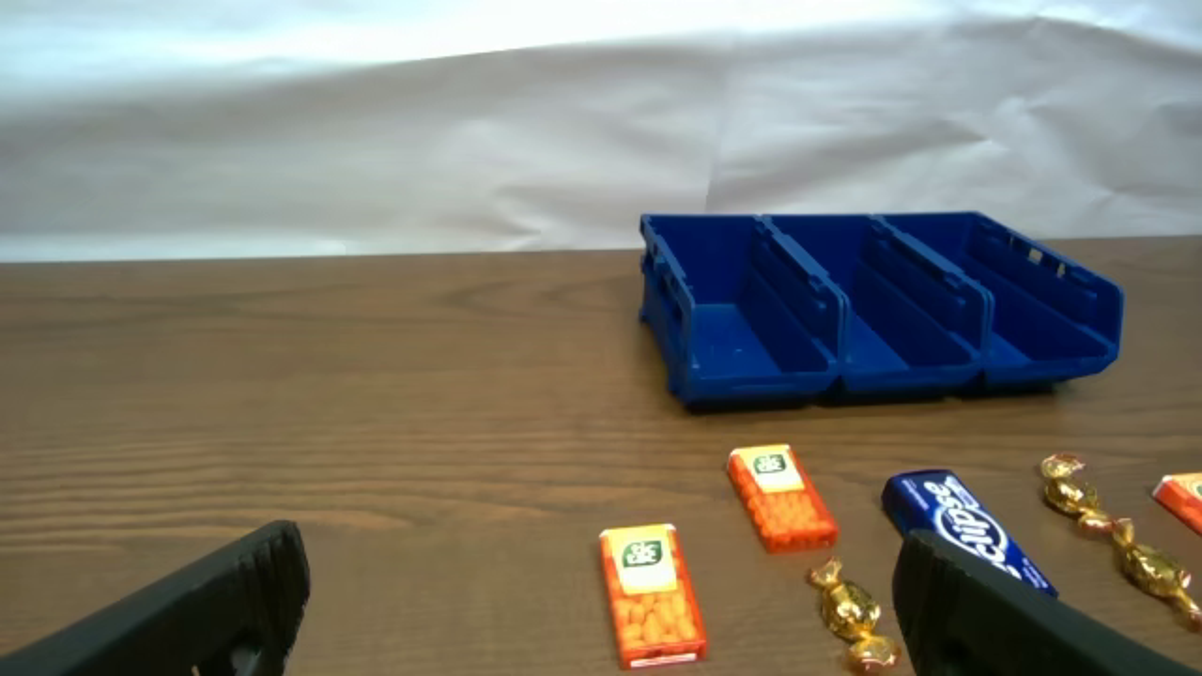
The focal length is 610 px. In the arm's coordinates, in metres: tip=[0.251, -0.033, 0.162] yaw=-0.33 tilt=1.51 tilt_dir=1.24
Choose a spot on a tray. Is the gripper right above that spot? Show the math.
Tray: pixel (754, 384)
Going straight down, the gripper lands: below the image
Gap right in the image ≈ 0.094 m
Gap up in the image ≈ 0.259 m
Image right, in the arm's axes = (cos(yaw), sin(yaw)) = (cos(-0.33), sin(-0.33)) = (0.946, -0.324)
Image up, in the arm's axes = (-sin(yaw), cos(yaw)) = (0.324, 0.946)
Move = gap right × image right + gap up × image up = 0.094 × (0.946, -0.324) + 0.259 × (0.324, 0.946) = (0.173, 0.215) m
New position = tip + move = (0.251, -0.033) + (0.173, 0.215) = (0.424, 0.182) m
Distance to move = √(0.173² + 0.215²) = 0.276 m
Lined up (within 0.02 m)? 0.276 ≥ 0.02, so no
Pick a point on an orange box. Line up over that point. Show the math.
Orange box: pixel (647, 596)
Going straight down, the gripper lands: below the image
Gap right in the image ≈ 0.026 m
Gap up in the image ≈ 0.116 m
Image right, in the arm's axes = (cos(yaw), sin(yaw)) = (cos(-0.33), sin(-0.33)) = (0.946, -0.324)
Image up, in the arm's axes = (-sin(yaw), cos(yaw)) = (0.324, 0.946)
Move = gap right × image right + gap up × image up = 0.026 × (0.946, -0.324) + 0.116 × (0.324, 0.946) = (0.062, 0.101) m
New position = tip + move = (0.251, -0.033) + (0.062, 0.101) = (0.313, 0.068) m
Distance to move = √(0.062² + 0.101²) = 0.119 m
Lined up before moving (within 0.02 m)? 0.119 ≥ 0.02, so no
